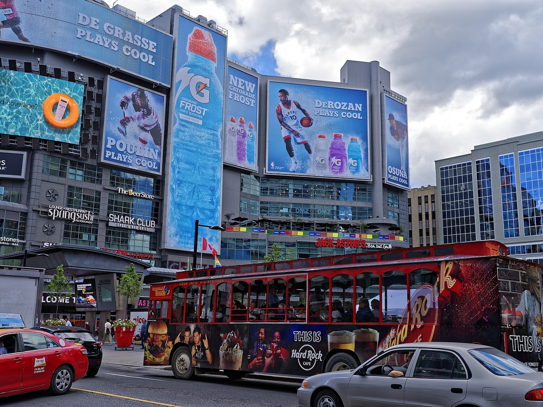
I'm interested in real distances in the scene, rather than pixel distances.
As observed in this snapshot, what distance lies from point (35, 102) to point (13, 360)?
200 feet

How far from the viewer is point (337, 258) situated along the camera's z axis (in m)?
14.5

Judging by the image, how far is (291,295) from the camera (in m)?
15.2

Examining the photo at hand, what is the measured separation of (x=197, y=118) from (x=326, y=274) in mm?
67378

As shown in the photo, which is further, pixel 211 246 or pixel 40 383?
pixel 211 246

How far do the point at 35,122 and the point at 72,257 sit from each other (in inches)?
1396

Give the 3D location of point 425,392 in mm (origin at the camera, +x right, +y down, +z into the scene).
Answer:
(2327, 2856, 8151)

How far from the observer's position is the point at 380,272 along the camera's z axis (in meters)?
13.3

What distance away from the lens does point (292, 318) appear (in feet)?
49.3

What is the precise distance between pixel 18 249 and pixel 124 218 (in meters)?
13.9

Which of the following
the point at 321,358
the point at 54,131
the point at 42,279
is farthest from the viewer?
the point at 54,131

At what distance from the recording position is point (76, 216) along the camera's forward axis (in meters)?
67.9

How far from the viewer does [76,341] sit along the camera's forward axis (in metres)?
17.8

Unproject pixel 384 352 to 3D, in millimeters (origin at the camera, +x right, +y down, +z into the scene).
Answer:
(1900, 2505, 9081)

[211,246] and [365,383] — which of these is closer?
[365,383]

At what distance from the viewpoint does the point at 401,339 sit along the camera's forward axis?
1240cm

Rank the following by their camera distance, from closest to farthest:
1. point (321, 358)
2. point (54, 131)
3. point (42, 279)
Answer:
point (321, 358)
point (42, 279)
point (54, 131)

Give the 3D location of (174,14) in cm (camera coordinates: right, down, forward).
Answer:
(-1418, -2773, 7986)

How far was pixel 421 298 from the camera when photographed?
1238 cm

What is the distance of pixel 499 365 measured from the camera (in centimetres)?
796

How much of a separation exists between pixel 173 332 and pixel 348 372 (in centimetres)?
1025

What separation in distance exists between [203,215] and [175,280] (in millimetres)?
58547
